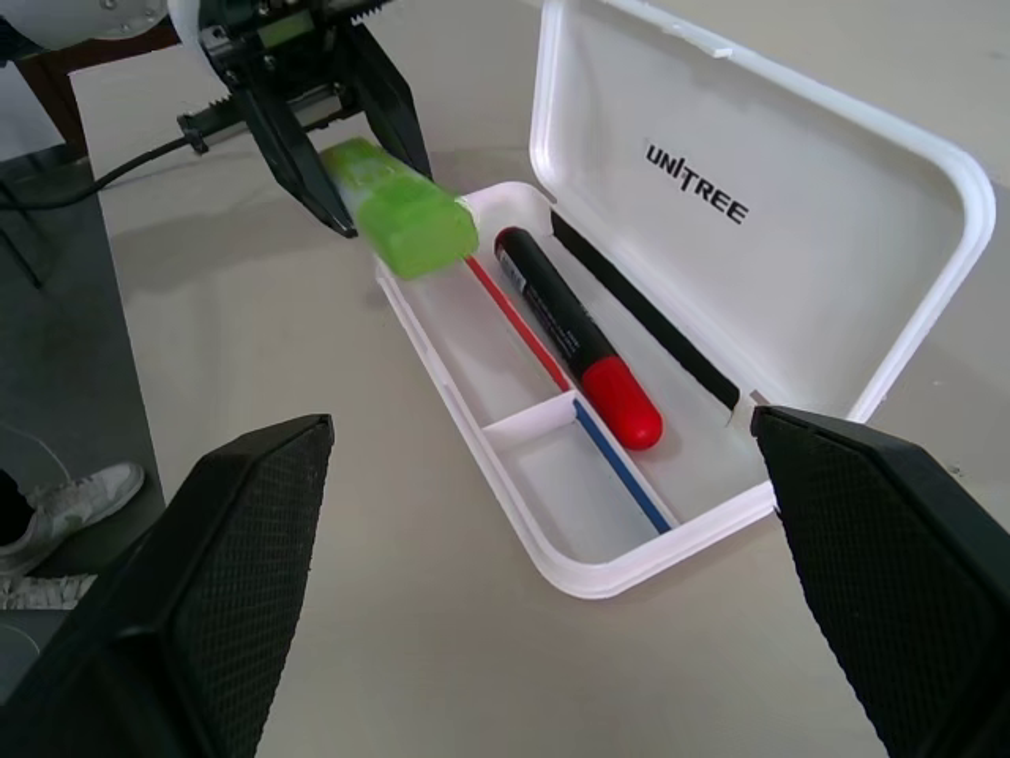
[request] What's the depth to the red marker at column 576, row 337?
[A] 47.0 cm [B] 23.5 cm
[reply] [B]
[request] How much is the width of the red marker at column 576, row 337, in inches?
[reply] 0.7 in.
